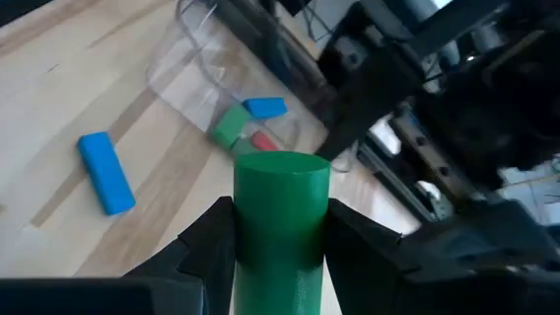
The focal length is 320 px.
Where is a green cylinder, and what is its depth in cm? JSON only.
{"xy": [280, 178], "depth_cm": 8.5}
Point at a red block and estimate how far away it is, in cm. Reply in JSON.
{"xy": [260, 140], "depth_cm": 42.3}
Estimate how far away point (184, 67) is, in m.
0.408
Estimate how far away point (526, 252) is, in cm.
14.2
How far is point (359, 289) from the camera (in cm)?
7.4
